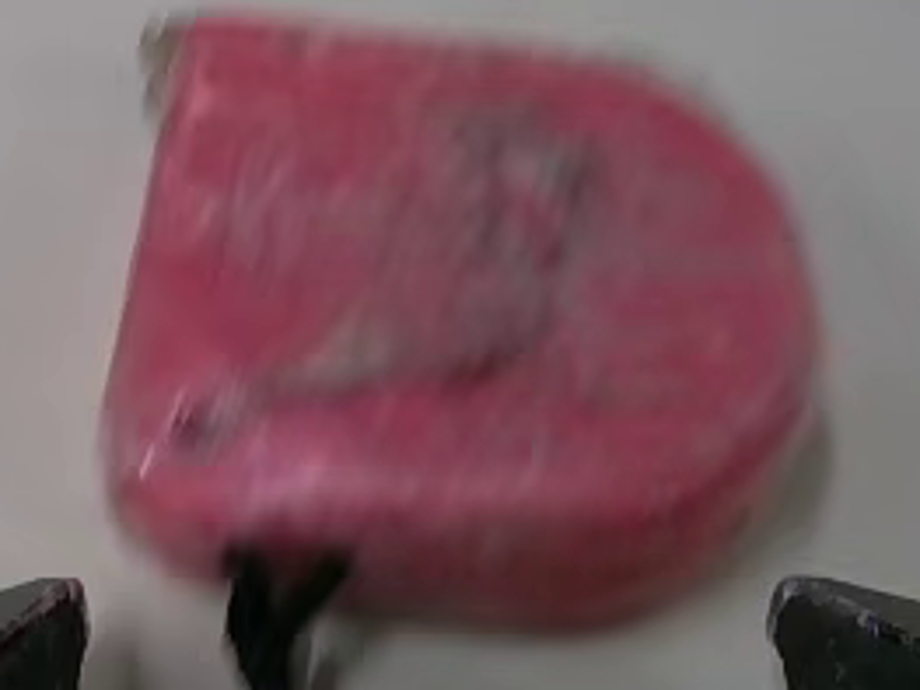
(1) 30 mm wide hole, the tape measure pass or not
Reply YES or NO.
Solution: NO
